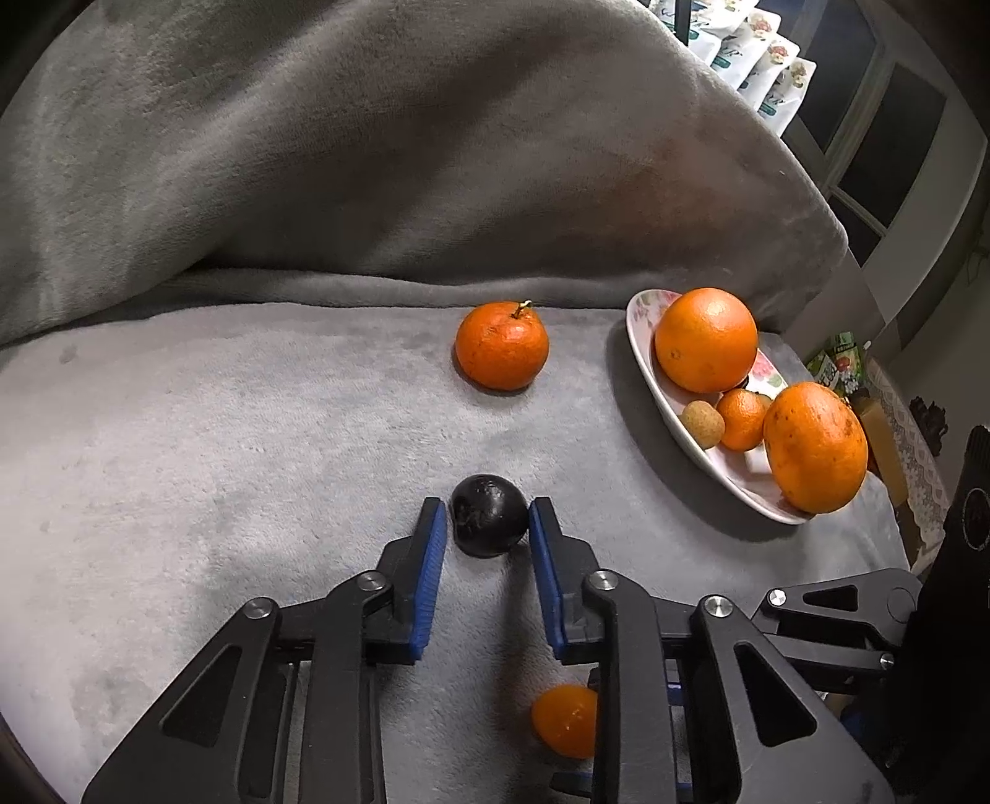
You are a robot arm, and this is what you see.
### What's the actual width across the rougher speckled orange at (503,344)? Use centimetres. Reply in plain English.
About 4.0 cm, judging by the image.

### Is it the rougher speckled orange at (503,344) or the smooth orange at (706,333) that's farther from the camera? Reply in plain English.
It's the smooth orange.

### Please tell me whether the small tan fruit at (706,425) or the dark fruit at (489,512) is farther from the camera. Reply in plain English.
I think the small tan fruit.

